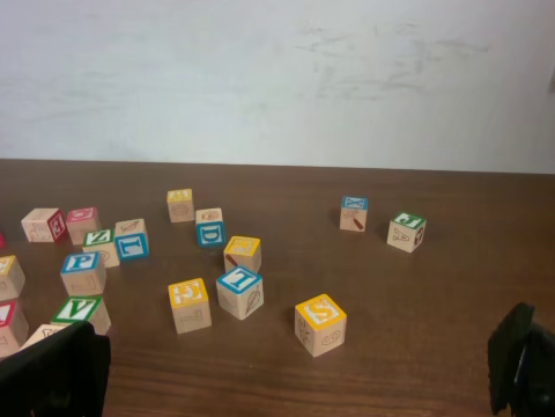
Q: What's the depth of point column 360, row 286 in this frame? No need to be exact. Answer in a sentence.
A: Seen from the camera, point column 360, row 286 lies at a depth of 37 centimetres.
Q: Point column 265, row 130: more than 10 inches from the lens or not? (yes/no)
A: Yes.
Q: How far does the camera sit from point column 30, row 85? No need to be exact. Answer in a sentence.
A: From where the picture was taken, point column 30, row 85 is about 62 centimetres away.
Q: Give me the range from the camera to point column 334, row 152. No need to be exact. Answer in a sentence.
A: The distance between the lens and point column 334, row 152 is 63 centimetres.
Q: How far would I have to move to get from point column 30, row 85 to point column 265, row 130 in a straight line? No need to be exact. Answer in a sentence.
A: The vector from point column 30, row 85 to point column 265, row 130 has a length of 39 centimetres.
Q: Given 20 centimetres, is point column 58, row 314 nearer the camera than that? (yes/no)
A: No.
